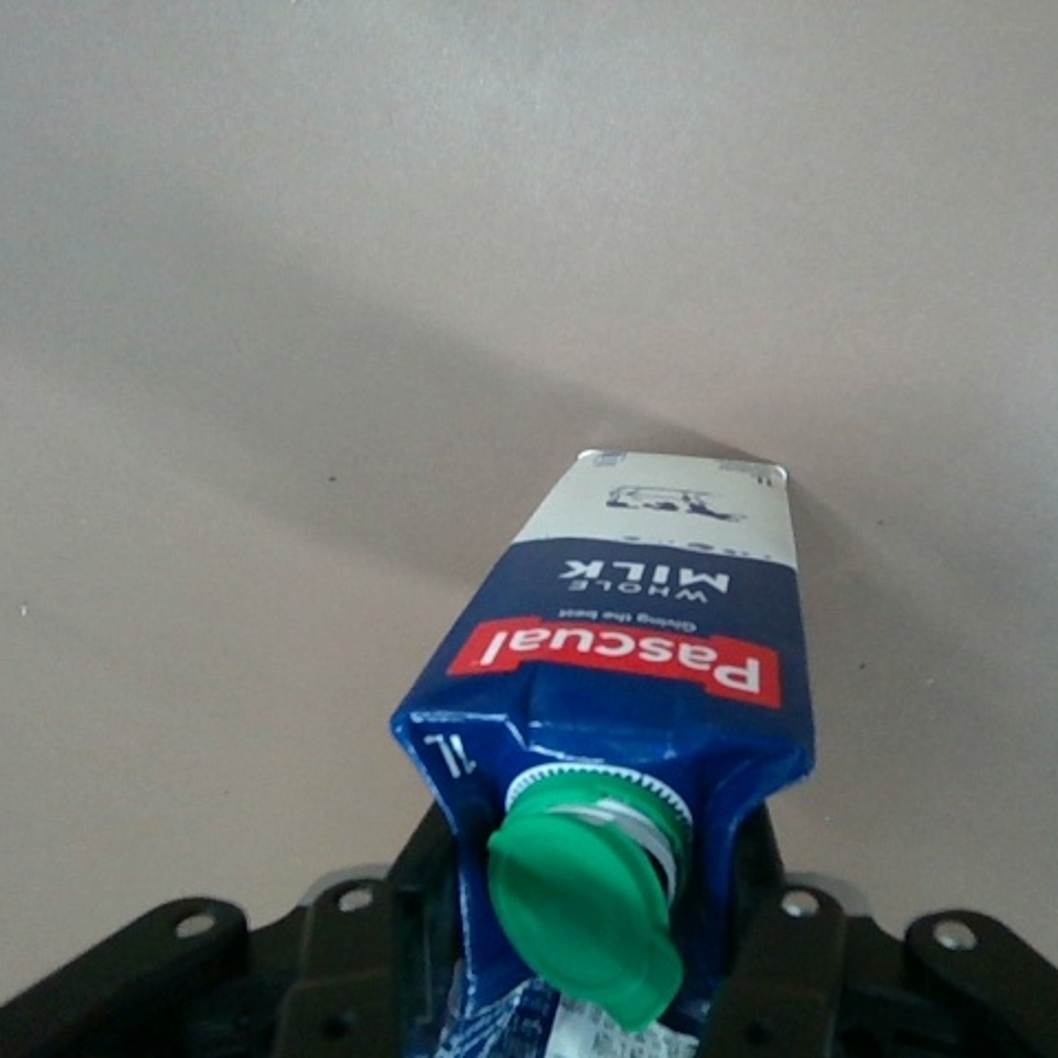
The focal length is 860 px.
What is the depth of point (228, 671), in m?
0.356
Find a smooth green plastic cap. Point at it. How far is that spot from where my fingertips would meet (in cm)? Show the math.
Where the fingertips would meet: pixel (601, 861), depth: about 16.4 cm
Smooth green plastic cap: pixel (576, 887), depth: about 12.4 cm
Ahead = object depth - fingertip depth = 12.4 - 16.4 = -4.0 cm
Right of the fingertips: about -0.1 cm
Down from the fingertips: about -1.1 cm
Total distance = sqrt(ahead^2 + right^2 + down^2) = sqrt((-4.0)^2 + (-0.1)^2 + (-1.1)^2) = 4.1 cm
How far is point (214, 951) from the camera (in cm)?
10.4
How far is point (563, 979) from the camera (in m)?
0.128
